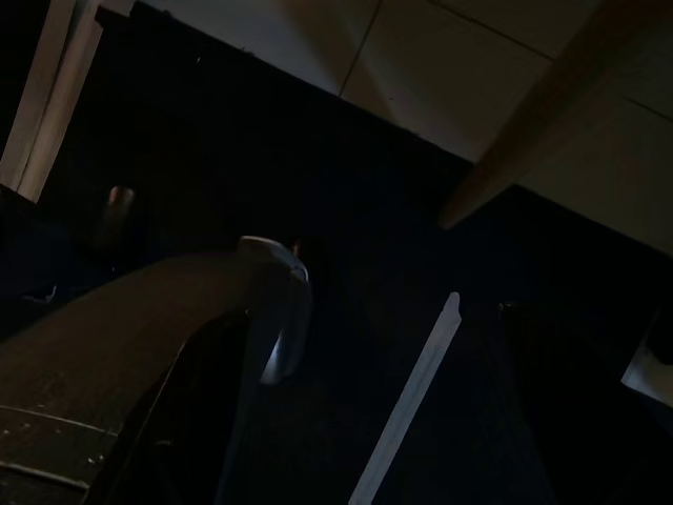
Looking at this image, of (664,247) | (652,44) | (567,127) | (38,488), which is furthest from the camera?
(664,247)

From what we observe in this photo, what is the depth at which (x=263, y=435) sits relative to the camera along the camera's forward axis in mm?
590

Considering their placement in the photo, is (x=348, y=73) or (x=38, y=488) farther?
(x=348, y=73)

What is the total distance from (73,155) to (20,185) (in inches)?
3.19

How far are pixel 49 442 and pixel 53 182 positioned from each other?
0.606 metres

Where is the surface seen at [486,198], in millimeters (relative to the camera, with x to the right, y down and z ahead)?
(126, -42, 357)

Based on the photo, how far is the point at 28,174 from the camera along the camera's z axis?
580 millimetres

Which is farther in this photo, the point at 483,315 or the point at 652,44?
the point at 483,315

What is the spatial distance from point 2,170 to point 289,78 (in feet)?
1.349

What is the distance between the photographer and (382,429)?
58.7 cm

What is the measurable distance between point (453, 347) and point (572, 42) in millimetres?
466

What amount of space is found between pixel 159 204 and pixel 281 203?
168 millimetres

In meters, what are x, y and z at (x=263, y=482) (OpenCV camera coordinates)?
(-0.103, 0.329, 0.596)

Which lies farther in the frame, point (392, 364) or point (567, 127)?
point (392, 364)

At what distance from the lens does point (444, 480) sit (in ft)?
1.935

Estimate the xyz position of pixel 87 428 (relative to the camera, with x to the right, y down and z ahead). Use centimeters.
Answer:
(-5.4, 3.9, 9.2)

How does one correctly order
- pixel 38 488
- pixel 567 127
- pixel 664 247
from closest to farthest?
pixel 38 488
pixel 567 127
pixel 664 247

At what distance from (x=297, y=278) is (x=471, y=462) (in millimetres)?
407

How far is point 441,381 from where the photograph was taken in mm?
583

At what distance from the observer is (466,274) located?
576 mm

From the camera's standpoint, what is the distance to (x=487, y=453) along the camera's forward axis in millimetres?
587

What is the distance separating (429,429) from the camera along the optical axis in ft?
1.922

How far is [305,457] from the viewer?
23.30 inches
